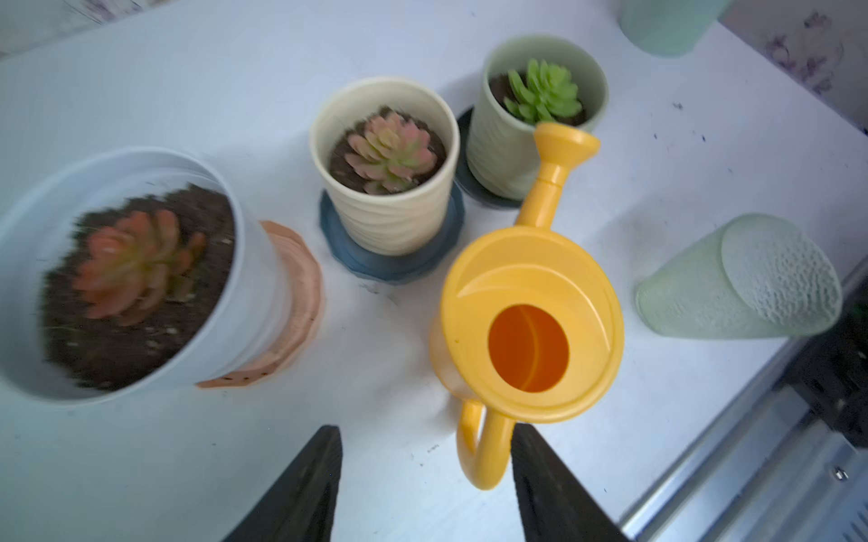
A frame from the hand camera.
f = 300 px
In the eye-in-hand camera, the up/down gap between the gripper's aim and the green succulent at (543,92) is 95 mm up.
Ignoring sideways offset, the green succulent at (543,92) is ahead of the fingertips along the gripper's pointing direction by 212 mm.
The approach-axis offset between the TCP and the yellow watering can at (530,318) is 72 mm.
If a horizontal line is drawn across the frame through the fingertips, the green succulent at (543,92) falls above it.
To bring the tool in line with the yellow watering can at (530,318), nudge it right.
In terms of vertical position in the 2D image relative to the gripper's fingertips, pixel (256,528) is further down.
